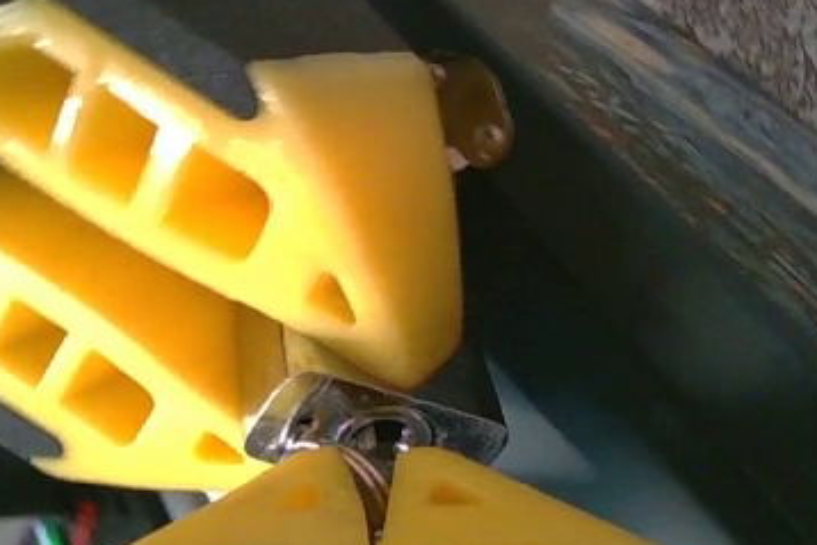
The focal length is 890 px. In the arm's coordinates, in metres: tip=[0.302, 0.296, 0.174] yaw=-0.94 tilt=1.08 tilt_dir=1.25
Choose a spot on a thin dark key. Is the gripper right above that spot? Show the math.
Thin dark key: at (363, 461)
Going straight down, the gripper lands at: (542, 489)
Gap right in the picture ≈ 0.006 m, after correcting for the viewing angle (in raw pixels, the point is left of the landing spot)
Gap up in the picture ≈ 0.003 m
Picture right, in the arm's axes = (cos(yaw), sin(yaw)) = (cos(-0.94), sin(-0.94)) = (0.590, -0.808)
Picture up, in the arm's axes = (-sin(yaw), cos(yaw)) = (0.808, 0.590)
Move = gap right × picture right + gap up × picture up = 0.006 × (0.590, -0.808) + 0.003 × (0.808, 0.590) = (0.006, -0.003) m
Goal = tip + move = (0.302, 0.296) + (0.006, -0.003) = (0.308, 0.293) m
Length of the move = √(0.006² + (-0.003)²) = 0.007 m
Lined up (within 0.02 m)? 0.007 < 0.02, so yes
